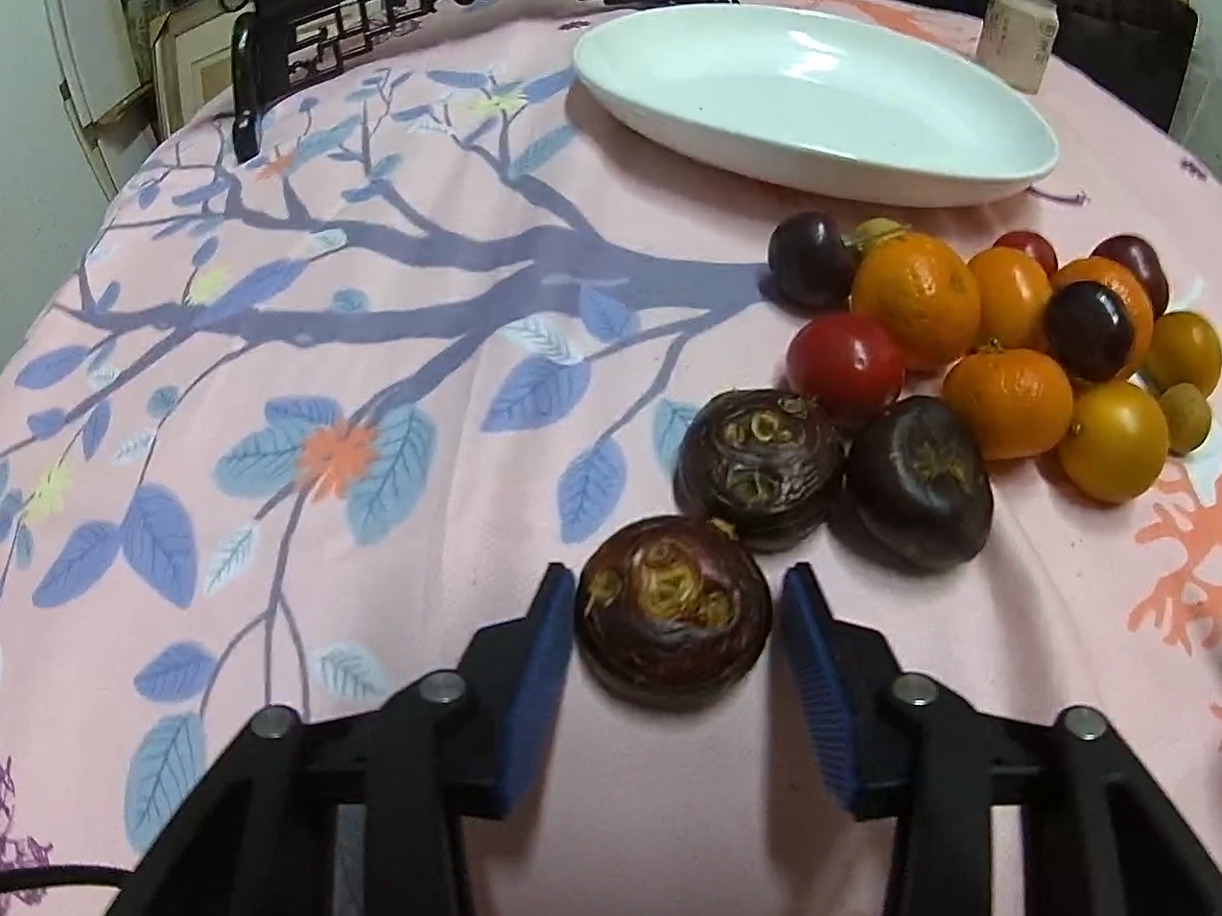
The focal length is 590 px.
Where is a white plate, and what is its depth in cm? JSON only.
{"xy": [790, 97], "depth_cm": 28.8}
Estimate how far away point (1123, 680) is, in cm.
11.3
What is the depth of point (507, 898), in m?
0.09
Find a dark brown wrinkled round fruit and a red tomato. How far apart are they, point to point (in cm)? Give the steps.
Dark brown wrinkled round fruit: at (673, 603), depth ~ 10.8 cm
Red tomato: at (844, 361), depth ~ 14.4 cm
Offset in the image plane ~ 6.6 cm
Depth offset = 14.4 - 10.8 = 3.6 cm
Straight-line distance = sqrt(offset in the image plane**2 + depth offset**2) = sqrt(6.6**2 + 3.6**2) = 7.5 cm
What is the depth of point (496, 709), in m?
0.08
